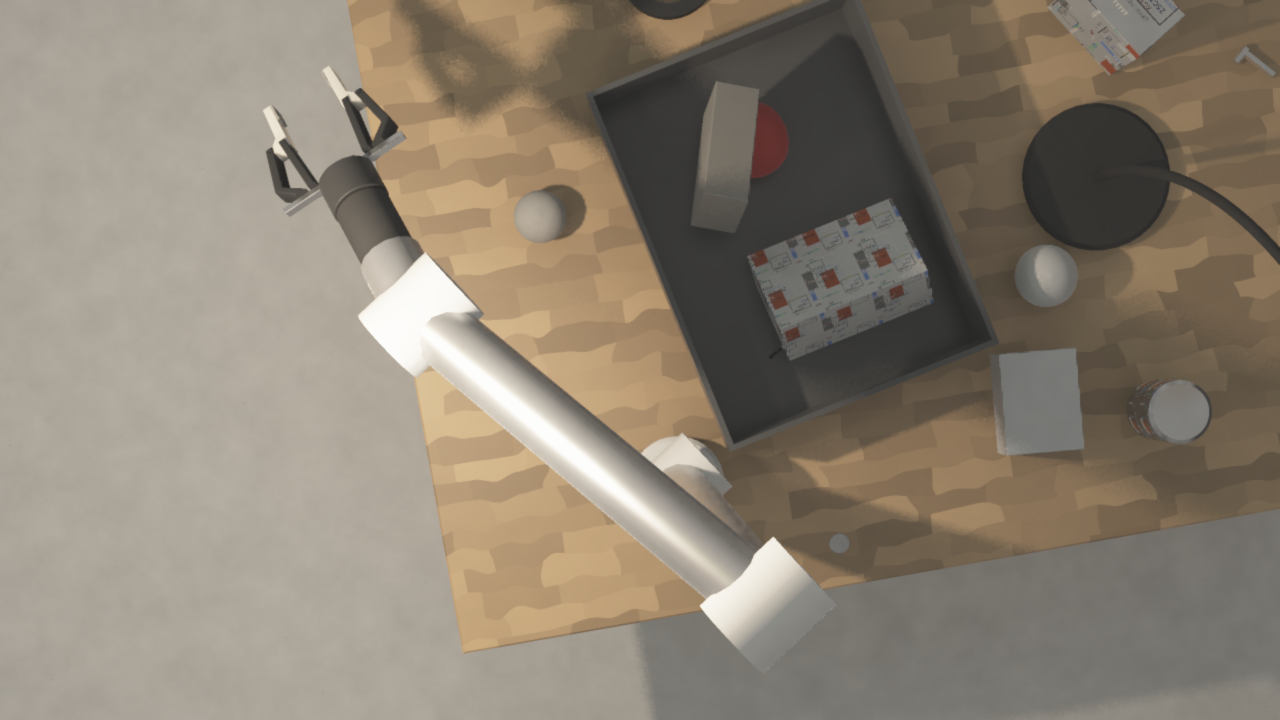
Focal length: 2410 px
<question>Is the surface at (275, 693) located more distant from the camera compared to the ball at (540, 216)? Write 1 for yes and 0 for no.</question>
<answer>1</answer>
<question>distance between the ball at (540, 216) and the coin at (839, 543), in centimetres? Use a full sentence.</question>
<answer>The actual distance between the ball at (540, 216) and the coin at (839, 543) is close to 48cm.</answer>
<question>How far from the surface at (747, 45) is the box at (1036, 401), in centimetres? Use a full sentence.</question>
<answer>The estimated distance from the surface at (747, 45) to the box at (1036, 401) is 49cm.</answer>
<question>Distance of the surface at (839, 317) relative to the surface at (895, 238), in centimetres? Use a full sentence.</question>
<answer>A string stretched from the surface at (895, 238) to the surface at (839, 317) would measure 10cm.</answer>
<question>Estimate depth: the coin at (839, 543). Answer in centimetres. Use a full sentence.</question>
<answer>From where the picture was taken, the coin at (839, 543) is about 261cm away.</answer>
